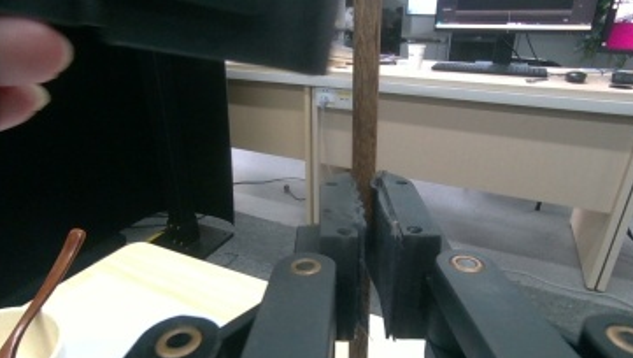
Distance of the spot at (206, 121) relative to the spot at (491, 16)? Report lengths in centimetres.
They're about 124.8 centimetres apart.
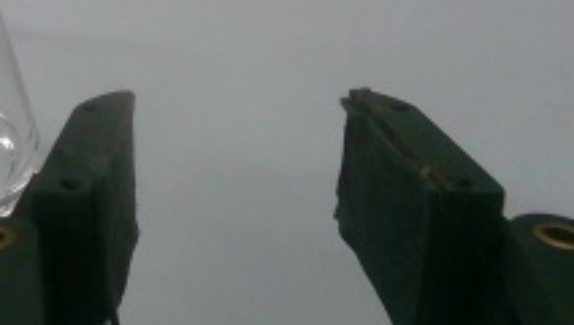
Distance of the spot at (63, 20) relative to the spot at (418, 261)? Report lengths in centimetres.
They're about 23.5 centimetres apart.
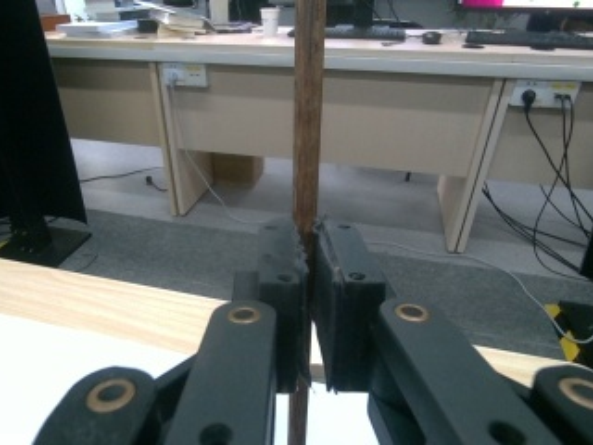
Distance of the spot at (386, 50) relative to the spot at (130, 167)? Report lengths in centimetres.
They're about 159.7 centimetres apart.
